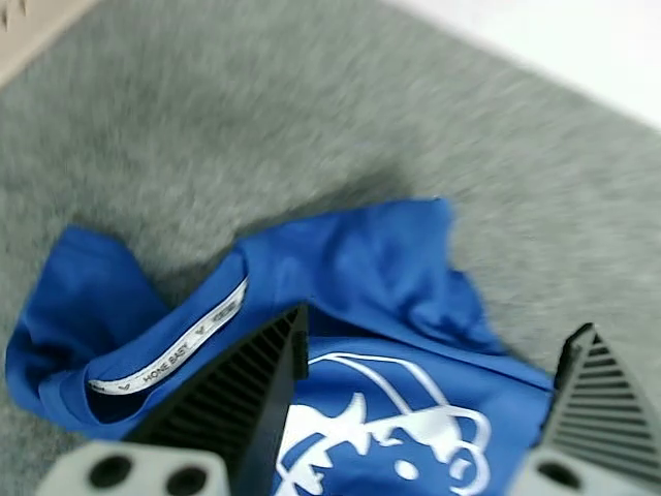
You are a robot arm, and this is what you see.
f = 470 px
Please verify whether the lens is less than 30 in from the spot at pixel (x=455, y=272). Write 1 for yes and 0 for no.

1

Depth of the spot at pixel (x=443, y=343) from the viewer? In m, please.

around 0.280 m

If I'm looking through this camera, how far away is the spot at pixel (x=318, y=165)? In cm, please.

around 30.5 cm

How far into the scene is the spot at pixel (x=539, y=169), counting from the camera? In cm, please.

around 32.2 cm

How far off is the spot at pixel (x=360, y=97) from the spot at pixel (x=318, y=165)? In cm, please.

around 5.7 cm

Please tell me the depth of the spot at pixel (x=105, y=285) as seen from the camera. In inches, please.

around 10.8 in

